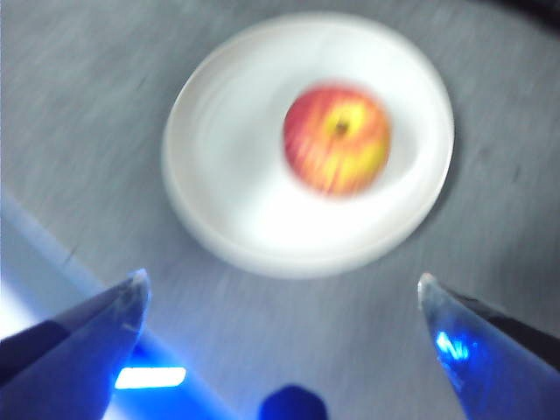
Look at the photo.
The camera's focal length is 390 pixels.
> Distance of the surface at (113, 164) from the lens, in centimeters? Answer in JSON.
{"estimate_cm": 32.4}
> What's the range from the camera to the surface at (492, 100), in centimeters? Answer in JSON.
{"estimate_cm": 28.7}
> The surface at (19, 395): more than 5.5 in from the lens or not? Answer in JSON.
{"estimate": false}
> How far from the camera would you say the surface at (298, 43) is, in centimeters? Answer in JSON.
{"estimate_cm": 31.5}
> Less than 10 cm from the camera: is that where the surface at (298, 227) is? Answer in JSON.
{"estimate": false}
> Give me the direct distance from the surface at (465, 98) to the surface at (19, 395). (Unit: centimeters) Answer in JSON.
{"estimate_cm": 30.6}
